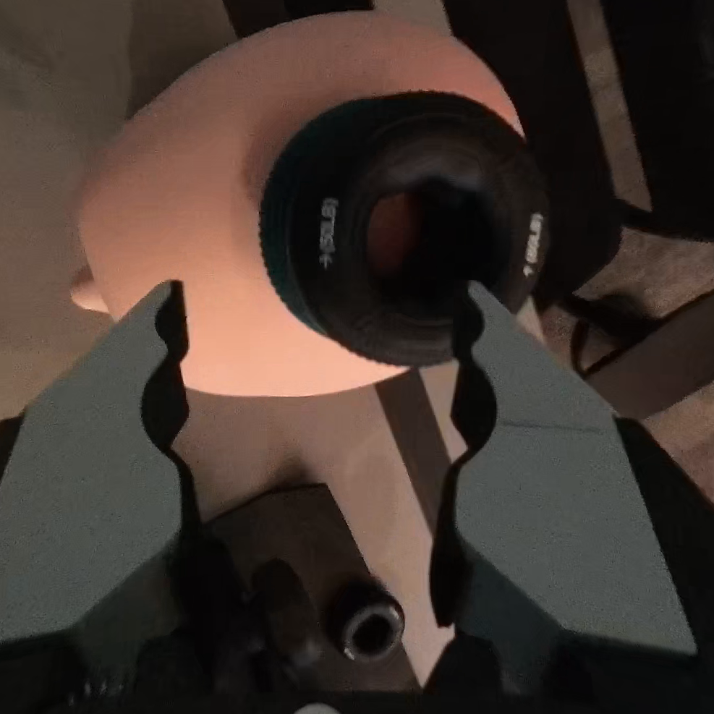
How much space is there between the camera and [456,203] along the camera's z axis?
0.163 meters

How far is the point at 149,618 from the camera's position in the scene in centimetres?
6.9

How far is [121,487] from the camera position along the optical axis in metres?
0.078

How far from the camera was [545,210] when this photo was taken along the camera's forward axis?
16.5cm

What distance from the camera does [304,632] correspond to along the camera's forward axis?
0.449m

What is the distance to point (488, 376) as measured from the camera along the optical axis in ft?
0.335

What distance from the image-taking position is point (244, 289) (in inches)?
7.62

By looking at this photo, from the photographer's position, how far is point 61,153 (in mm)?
435
